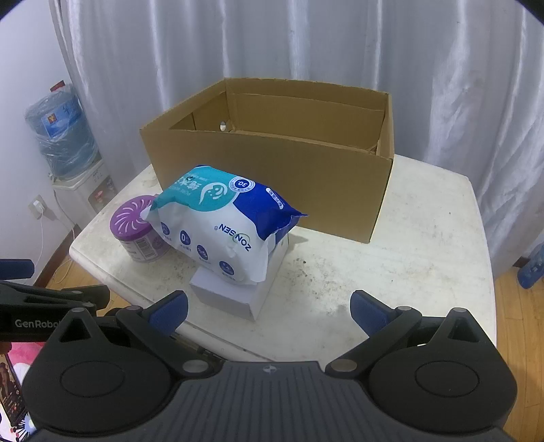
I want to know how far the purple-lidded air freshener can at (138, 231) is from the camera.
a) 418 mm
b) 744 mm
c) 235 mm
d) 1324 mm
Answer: c) 235 mm
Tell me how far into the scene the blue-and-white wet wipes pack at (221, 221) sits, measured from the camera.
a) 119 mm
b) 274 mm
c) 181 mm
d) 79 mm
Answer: c) 181 mm
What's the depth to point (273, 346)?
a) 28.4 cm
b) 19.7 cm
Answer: b) 19.7 cm
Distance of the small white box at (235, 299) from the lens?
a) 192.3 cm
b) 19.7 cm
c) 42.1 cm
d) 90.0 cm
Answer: b) 19.7 cm
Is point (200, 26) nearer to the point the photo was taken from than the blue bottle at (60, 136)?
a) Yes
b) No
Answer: a) Yes
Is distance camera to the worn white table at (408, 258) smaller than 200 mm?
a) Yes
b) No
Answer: b) No
